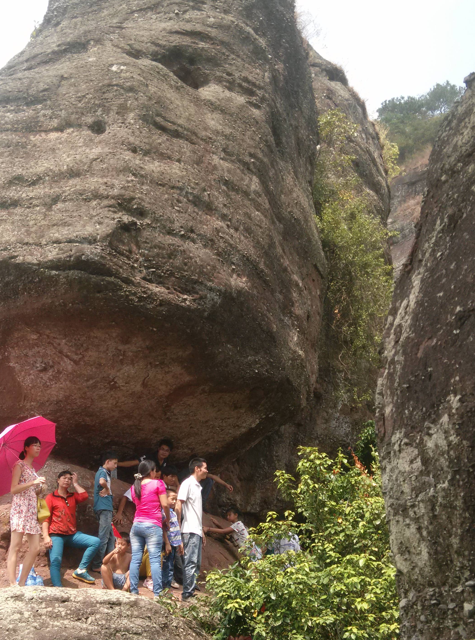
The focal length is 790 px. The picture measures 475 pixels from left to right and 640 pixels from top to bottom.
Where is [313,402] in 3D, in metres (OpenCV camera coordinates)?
(1.15, 1.25, 11.97)

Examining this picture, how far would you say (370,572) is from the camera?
6.34m

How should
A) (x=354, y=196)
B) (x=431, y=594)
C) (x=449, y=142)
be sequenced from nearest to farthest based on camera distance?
(x=431, y=594) → (x=449, y=142) → (x=354, y=196)

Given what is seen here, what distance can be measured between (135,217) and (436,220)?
15.9ft

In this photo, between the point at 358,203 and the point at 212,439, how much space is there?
246 inches

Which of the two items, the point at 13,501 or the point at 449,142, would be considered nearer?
the point at 449,142

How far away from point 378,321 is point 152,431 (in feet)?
17.3

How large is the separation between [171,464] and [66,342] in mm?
2166

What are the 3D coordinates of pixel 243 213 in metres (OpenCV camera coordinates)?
(0.07, -1.23, 9.29)

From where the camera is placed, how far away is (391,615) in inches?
229

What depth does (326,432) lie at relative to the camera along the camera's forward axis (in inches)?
471

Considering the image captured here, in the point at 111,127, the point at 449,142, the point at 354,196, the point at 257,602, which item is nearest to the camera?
the point at 449,142

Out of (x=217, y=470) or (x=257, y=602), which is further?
(x=217, y=470)

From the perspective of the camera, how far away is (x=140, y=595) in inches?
248

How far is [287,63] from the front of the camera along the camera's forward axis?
489 inches

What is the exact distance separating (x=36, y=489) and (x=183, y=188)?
3.63m

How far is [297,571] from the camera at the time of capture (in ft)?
19.4

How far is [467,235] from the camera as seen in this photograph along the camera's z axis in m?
3.41

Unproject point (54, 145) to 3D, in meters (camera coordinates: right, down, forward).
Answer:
(-2.05, -1.96, 8.94)

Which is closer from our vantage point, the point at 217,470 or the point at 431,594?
the point at 431,594

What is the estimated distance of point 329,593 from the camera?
5879 mm

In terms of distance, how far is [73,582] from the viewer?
289 inches

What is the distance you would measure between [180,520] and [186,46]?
636 centimetres
